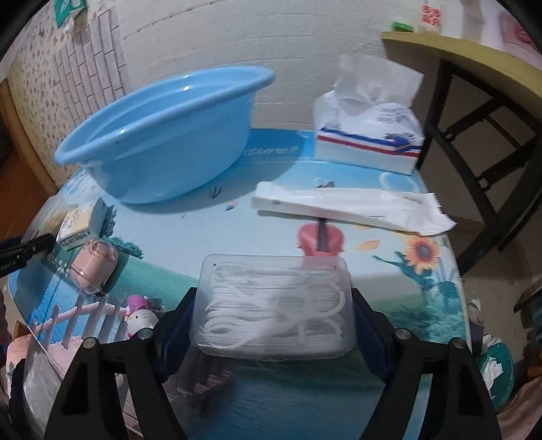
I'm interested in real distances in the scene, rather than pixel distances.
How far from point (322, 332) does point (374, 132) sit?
20.2 centimetres

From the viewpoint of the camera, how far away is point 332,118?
205 mm

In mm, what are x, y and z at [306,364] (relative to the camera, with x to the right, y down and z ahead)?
(20, 80, 99)

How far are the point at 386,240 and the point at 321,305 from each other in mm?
93

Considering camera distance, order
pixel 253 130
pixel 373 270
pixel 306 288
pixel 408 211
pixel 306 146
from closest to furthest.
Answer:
pixel 306 288
pixel 373 270
pixel 408 211
pixel 306 146
pixel 253 130

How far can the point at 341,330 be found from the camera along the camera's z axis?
87mm

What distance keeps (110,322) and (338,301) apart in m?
0.157

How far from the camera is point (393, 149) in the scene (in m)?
0.190

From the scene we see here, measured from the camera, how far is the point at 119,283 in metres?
0.135

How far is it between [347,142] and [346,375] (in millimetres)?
204

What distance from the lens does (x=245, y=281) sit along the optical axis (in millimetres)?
106

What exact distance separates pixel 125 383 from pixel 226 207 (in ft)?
0.538

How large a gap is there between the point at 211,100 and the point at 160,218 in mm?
118

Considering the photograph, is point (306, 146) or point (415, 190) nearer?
point (415, 190)

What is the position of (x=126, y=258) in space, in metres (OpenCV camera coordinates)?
(-0.124, 0.031, 0.151)

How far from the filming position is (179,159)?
0.154m

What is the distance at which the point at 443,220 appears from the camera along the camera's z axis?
0.505 ft

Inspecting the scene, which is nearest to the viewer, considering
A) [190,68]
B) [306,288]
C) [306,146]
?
[306,288]

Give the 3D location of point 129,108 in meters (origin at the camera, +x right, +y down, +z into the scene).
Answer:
(-0.213, -0.172, 0.240)

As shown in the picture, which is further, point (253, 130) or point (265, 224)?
point (253, 130)

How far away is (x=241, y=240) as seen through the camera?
0.161m

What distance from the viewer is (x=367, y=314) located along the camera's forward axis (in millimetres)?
81

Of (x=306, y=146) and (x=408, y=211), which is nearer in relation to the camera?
(x=408, y=211)
